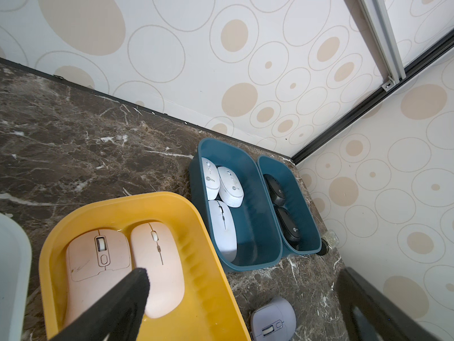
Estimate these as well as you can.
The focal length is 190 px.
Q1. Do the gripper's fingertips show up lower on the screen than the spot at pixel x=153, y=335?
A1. No.

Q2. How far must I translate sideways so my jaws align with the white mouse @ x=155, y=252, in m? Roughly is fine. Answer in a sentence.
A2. The lateral move that lines the hand up with the white mouse @ x=155, y=252 is 0.11 m to the left.

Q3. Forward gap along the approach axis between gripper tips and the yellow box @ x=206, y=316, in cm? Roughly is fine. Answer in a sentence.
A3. The axial distance from the jaws to the yellow box @ x=206, y=316 is 9 cm.

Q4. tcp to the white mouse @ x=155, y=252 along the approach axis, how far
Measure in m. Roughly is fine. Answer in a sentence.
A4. The approach depth from the fingertips to the white mouse @ x=155, y=252 is about 0.11 m.

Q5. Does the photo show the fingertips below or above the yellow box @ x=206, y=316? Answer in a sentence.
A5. The fingertips appear above the yellow box @ x=206, y=316 in the photo.

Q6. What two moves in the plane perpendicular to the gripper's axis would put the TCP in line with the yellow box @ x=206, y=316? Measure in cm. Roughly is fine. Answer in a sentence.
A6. The in-plane displacement from the gripper axis to the yellow box @ x=206, y=316 amounts to 5 cm to the left and 20 cm down.

